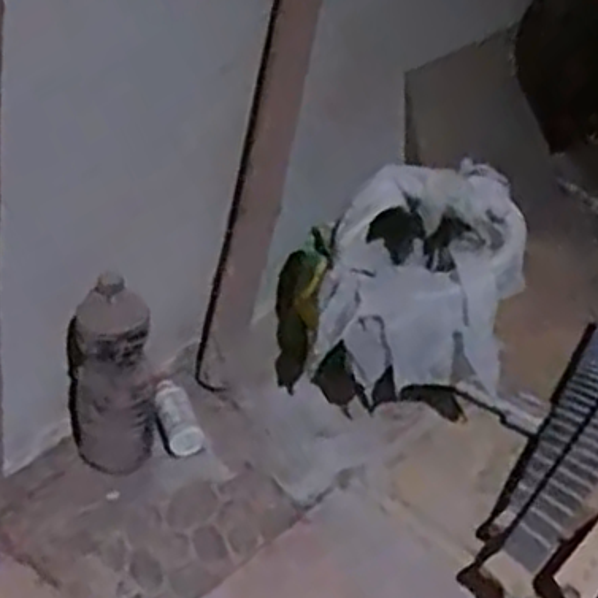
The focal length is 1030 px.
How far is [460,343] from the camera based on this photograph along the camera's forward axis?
1388mm

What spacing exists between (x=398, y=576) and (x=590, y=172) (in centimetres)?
95.1

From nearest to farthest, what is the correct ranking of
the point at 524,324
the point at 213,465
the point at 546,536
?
the point at 546,536 → the point at 213,465 → the point at 524,324

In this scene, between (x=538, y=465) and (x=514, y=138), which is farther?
(x=514, y=138)

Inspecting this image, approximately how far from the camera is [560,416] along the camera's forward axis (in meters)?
1.51

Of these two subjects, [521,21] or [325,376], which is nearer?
[325,376]

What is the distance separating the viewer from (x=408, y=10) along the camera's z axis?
1.57 m

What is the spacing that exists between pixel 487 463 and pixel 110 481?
54.0 cm

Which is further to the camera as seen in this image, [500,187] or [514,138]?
[514,138]

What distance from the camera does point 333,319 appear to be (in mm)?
1409

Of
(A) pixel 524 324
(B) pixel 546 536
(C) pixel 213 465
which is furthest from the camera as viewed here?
(A) pixel 524 324

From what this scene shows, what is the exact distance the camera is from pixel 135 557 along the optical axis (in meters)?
1.33

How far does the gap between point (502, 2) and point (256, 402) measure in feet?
2.58

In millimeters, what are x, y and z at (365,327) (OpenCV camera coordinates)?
(91, 39, 1406)

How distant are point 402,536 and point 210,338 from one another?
1.381ft

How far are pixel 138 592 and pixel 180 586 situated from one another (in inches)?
2.29

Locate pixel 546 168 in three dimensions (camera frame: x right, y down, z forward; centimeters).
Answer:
(45.5, -23.9, 190.8)

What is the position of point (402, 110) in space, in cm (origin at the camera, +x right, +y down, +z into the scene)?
(17.2, -31.6, 172.9)

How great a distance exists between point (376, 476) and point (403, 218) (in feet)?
1.23

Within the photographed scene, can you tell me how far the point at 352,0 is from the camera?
4.763ft

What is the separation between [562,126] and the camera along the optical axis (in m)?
1.94

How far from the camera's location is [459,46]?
1714 millimetres

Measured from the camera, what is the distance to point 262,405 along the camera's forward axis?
1.53 meters
